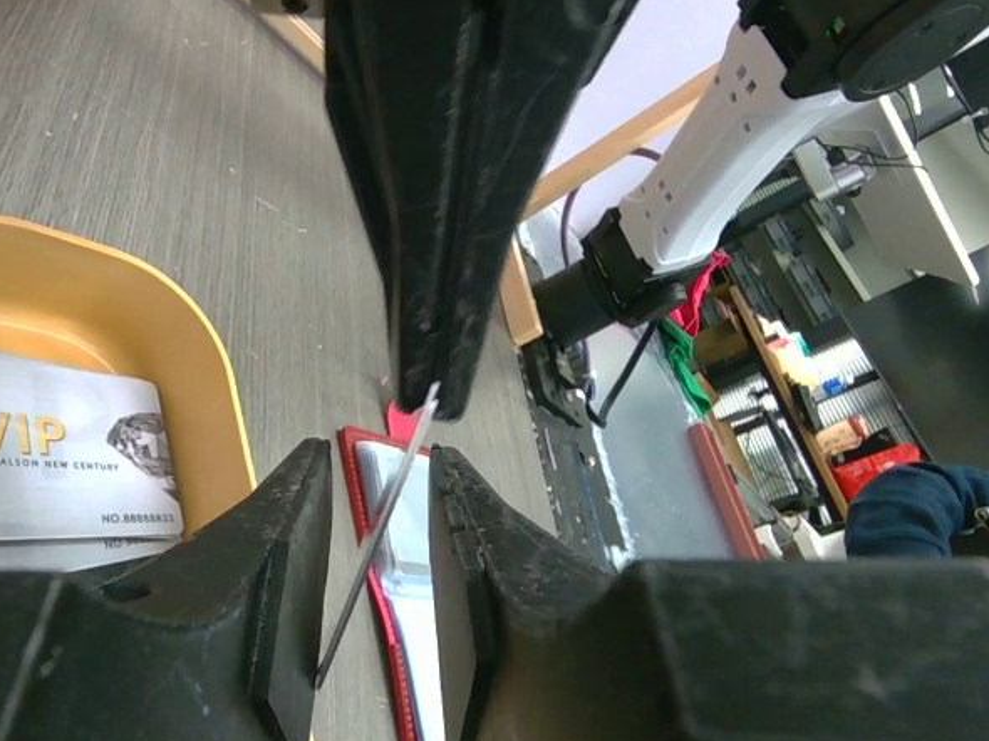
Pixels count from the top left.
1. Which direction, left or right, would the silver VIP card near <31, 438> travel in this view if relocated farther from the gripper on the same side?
left
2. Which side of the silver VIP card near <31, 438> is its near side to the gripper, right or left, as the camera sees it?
right
